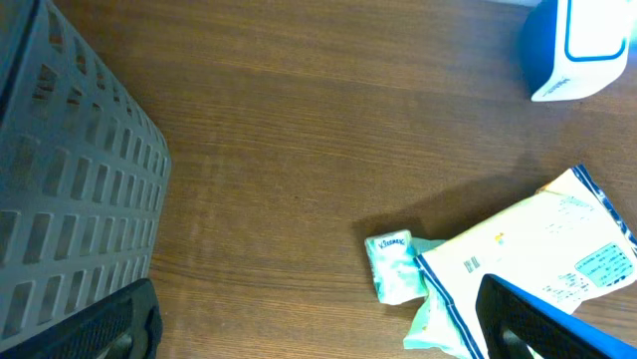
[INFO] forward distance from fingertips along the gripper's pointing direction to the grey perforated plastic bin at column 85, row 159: 0.121 m
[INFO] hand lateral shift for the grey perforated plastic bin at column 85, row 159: 0.152 m to the left
